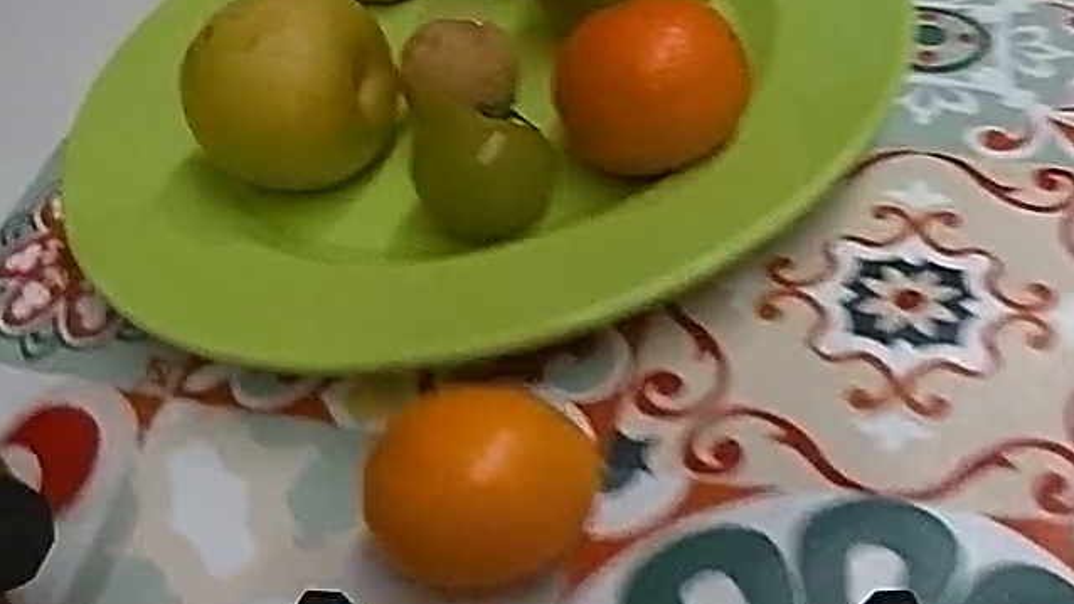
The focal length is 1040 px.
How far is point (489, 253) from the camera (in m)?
0.21
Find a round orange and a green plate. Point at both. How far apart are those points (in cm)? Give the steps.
Round orange: at (483, 485), depth ≈ 15.6 cm
Green plate: at (352, 280), depth ≈ 20.6 cm
Difference in the image plane ≈ 4.7 cm
Depth difference = 20.6 - 15.6 = 5.0 cm
Distance = sqrt(difference in the image plane^2 + depth difference^2) = sqrt(4.7^2 + 5.0^2) = 6.9 cm
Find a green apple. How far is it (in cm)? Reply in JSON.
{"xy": [287, 83], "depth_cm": 21.1}
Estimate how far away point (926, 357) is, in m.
0.19
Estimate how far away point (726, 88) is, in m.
0.20
